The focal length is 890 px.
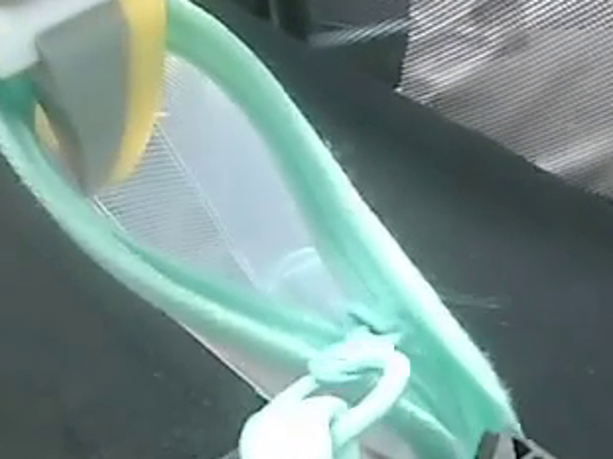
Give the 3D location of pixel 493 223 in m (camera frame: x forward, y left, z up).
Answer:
(0.429, -0.091, 0.003)

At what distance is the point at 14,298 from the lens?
365 mm

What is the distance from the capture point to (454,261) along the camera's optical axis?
1.320ft

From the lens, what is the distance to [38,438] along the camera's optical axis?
12.16 inches

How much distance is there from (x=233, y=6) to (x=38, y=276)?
29.1cm

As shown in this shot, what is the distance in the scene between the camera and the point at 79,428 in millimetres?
313

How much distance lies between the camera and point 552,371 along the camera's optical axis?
1.147ft

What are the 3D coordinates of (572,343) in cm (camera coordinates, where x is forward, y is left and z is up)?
(36.3, -11.2, -4.8)

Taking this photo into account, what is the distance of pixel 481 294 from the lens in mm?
385

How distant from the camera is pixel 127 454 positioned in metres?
0.305

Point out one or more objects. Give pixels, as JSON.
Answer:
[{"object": "zipper slider", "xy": [361, 349]}, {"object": "mesh-backed office chair", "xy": [568, 20]}]

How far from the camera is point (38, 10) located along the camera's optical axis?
15.4 cm
